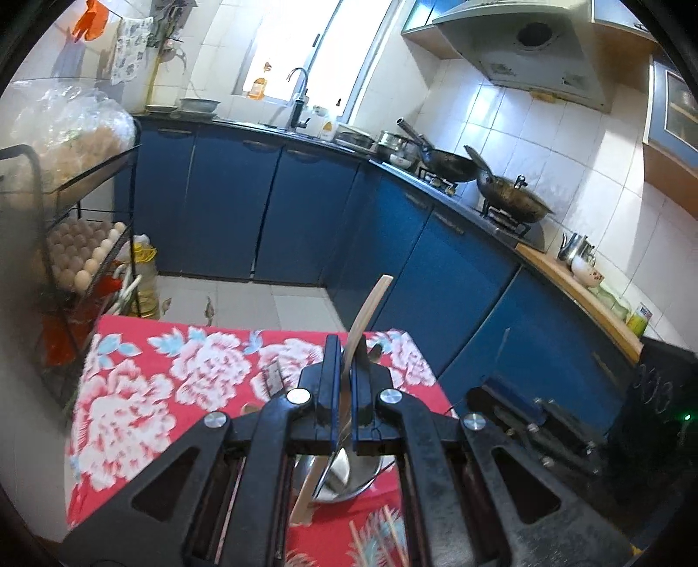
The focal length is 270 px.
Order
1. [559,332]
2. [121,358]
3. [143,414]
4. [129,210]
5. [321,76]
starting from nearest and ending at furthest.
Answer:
[143,414], [121,358], [559,332], [129,210], [321,76]

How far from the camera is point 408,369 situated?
0.45 metres

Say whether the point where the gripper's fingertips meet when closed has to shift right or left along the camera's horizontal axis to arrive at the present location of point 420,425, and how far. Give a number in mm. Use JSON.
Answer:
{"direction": "right", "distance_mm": 22}

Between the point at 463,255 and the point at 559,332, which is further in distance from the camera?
the point at 463,255

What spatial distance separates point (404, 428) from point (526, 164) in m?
1.35

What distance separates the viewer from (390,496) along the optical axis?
9.51 inches

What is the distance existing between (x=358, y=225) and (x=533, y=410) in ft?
3.90

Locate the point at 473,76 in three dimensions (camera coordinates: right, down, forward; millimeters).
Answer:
(805, -1253, 1170)

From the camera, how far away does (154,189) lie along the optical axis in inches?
35.27

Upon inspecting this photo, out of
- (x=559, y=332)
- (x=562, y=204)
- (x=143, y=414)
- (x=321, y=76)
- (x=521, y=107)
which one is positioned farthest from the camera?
(x=321, y=76)

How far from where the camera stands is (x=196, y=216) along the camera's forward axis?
105.3 centimetres

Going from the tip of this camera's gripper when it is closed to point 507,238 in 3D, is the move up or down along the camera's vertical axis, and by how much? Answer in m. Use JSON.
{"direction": "up", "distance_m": 0.136}

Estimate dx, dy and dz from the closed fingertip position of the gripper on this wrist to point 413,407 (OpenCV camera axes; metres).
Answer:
(0.022, 0.006, -0.055)

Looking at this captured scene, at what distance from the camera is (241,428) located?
68mm

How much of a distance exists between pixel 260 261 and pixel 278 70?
117.9 centimetres

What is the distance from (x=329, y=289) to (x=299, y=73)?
135.3 cm

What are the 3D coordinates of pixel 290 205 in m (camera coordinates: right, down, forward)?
(-0.252, -0.340, 1.201)

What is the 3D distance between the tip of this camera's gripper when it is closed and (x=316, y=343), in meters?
0.32

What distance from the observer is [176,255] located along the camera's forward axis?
43.93 inches

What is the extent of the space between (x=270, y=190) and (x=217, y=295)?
1.867 ft

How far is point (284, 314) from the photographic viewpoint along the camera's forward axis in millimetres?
1291

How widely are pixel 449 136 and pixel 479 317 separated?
4.139 ft

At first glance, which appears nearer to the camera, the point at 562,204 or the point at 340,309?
the point at 562,204

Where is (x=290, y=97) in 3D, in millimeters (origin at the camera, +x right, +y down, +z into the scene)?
(-337, -1125, 1371)

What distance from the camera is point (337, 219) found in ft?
4.38

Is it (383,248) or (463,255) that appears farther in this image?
(383,248)

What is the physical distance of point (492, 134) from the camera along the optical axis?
112.1cm
